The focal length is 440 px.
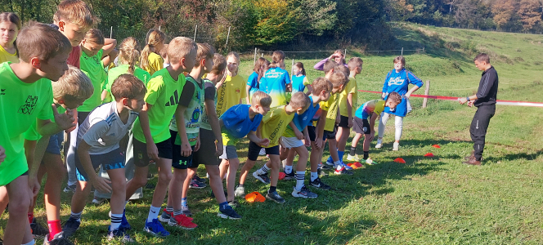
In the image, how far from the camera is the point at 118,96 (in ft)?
11.3

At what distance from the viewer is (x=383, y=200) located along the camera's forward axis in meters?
5.64

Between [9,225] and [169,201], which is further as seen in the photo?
[169,201]

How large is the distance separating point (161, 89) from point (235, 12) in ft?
94.3

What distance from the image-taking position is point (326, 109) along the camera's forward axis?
6.55 metres

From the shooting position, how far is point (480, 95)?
28.9ft

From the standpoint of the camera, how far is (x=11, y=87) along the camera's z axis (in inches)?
101

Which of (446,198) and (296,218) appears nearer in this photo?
(296,218)

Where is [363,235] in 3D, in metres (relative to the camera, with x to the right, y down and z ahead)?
(0.90, 1.12, 4.38)

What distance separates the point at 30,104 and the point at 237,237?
2248mm

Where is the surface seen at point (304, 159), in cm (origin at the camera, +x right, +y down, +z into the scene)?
(43, 49, 584)

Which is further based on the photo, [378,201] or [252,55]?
[252,55]

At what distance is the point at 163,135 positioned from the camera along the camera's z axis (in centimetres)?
400

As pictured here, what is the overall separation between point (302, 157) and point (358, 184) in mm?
1219

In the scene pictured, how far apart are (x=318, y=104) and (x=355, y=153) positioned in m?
2.89

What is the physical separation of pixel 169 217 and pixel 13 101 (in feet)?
7.19

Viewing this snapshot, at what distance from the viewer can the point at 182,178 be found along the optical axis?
4351 millimetres

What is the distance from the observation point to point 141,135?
401 cm

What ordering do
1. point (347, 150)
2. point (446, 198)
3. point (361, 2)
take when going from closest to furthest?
point (446, 198), point (347, 150), point (361, 2)

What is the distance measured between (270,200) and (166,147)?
6.17ft

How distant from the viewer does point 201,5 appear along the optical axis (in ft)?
109

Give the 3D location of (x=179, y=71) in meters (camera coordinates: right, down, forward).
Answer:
(-0.84, -0.47, 3.99)

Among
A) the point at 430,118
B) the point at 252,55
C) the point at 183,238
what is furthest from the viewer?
the point at 252,55
